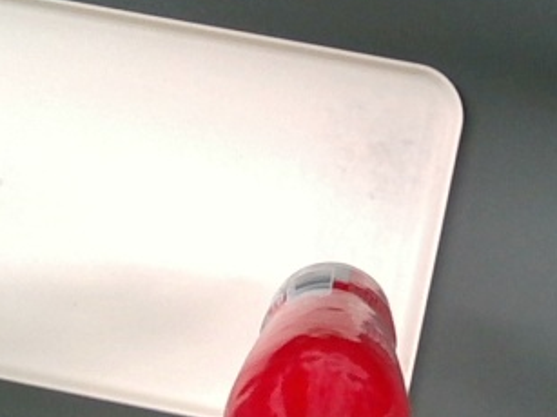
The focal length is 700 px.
From the lens, the bottle near (x=312, y=407) is about 15.7 centimetres away.
Measured from the camera, the tray near (x=78, y=225) is 50.8 centimetres away.
The Euclidean distance from the tray near (x=78, y=225) to the bottle near (x=312, y=407) measures 38.2 centimetres.
By my estimate, the surface at (x=436, y=227) is 47.5 centimetres from the camera.
